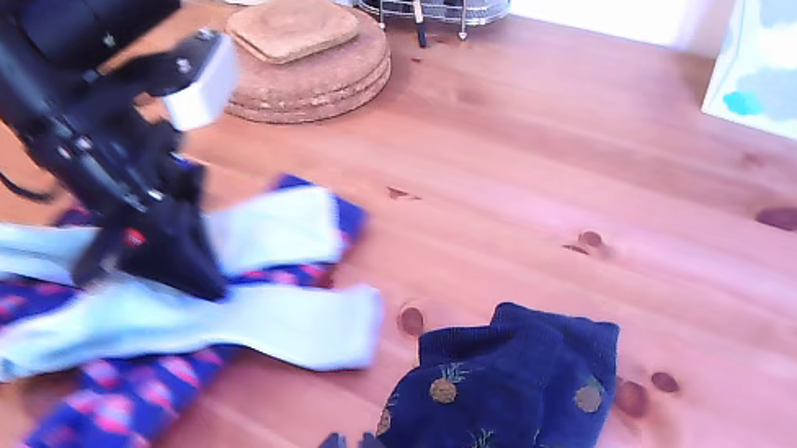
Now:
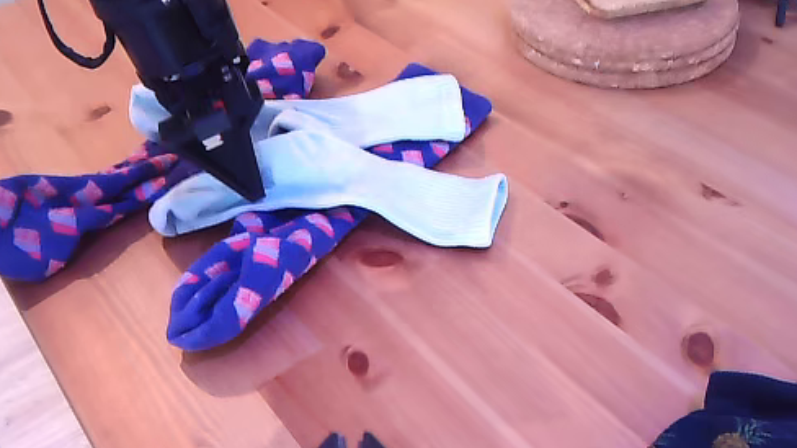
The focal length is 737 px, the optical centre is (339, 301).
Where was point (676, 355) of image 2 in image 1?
[396, 332]
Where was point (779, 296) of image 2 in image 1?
[463, 263]
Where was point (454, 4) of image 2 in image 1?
hidden
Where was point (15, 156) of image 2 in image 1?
out of view
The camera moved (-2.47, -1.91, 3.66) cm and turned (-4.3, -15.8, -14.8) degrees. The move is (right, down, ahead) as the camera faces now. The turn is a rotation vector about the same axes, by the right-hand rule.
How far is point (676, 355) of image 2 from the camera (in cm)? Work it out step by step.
Match in image 1: (396, 332)
Lens distortion: small
With the camera's turn undone = (396, 332) rotated by (4.3, 15.8, 14.8) degrees = (605, 319)
Parallax in x = 605 − 676 = -71 px
Pixels from centre = 605 − 339 = 266 px
Depth = (focal length × move right − pixels from centre × move ahead) / parallax = (737 × (-2.47) − 266 × 3.66) / (-71) = (-1820.39 − 973.56) / (-71) = -2793.95 / (-71) = 39.4 cm
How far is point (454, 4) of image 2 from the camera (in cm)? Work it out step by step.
Match in image 1: hidden, so can't triangulate
Estimated depth ≈ 68.9 cm
